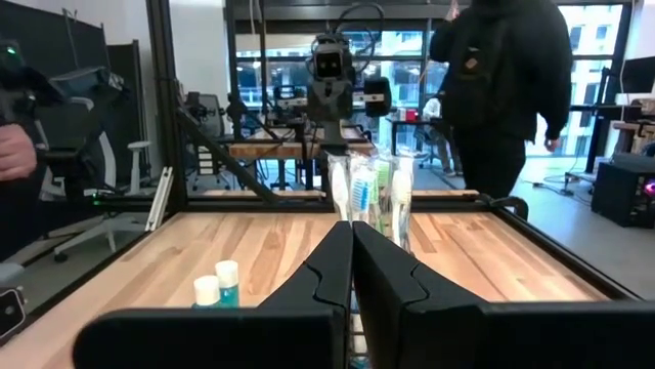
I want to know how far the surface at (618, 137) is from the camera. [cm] 313.8
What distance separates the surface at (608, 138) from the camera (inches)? 136.7
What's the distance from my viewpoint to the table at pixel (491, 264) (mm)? 521
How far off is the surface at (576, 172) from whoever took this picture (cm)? 357.2
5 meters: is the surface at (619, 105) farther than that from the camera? No
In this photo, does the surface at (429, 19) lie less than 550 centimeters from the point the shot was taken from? Yes
